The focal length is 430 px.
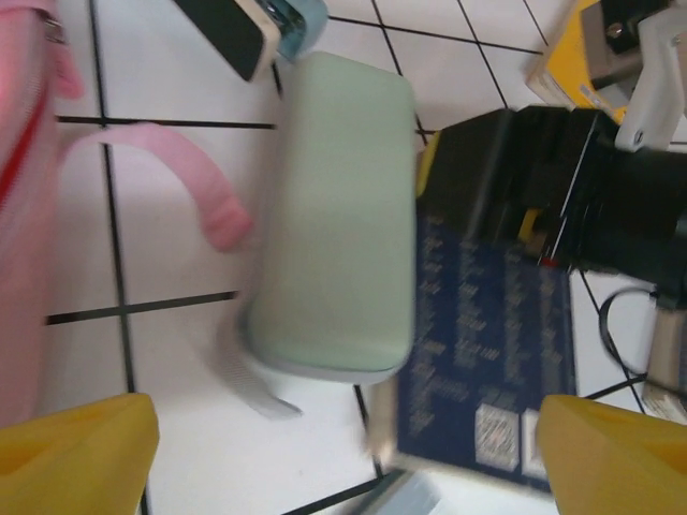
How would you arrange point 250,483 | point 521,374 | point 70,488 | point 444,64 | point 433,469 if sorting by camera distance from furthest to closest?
point 444,64 > point 521,374 > point 433,469 > point 250,483 > point 70,488

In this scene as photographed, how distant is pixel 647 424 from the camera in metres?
0.075

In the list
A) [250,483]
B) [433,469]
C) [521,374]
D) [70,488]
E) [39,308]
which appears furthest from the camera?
[521,374]

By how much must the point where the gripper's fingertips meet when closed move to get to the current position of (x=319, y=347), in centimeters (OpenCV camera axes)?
(-1.0, 0.0, 7.5)

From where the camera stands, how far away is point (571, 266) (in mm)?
187

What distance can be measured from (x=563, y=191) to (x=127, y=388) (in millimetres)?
192

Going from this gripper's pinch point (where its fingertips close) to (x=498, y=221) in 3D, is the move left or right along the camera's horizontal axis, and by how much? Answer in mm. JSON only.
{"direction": "right", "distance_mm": 69}

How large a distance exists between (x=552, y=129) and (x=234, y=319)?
0.532ft

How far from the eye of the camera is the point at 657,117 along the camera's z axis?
0.174 metres

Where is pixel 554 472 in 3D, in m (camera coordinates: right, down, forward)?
(0.044, 0.044, 0.086)

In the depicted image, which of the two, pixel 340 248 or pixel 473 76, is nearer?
pixel 340 248

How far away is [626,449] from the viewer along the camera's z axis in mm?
67

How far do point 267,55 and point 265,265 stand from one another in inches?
5.24

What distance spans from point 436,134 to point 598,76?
0.074 meters

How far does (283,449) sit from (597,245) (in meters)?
0.161

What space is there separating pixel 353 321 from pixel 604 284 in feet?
0.770

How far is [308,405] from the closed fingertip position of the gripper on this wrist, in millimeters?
111

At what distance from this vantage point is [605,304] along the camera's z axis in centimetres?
30.6

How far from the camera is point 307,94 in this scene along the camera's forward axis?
0.682 feet

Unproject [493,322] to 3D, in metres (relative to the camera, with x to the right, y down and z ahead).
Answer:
(0.088, 0.036, 0.246)

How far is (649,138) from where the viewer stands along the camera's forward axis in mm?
176

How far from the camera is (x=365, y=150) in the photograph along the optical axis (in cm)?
20.9

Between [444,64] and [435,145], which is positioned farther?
[444,64]

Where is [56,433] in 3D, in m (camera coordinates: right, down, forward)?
(-0.049, 0.030, 0.073)

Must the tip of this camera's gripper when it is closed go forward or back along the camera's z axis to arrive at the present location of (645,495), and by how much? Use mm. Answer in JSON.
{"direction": "back", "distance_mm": 33}

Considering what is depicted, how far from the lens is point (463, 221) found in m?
0.197

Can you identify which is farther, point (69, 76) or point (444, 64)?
point (444, 64)
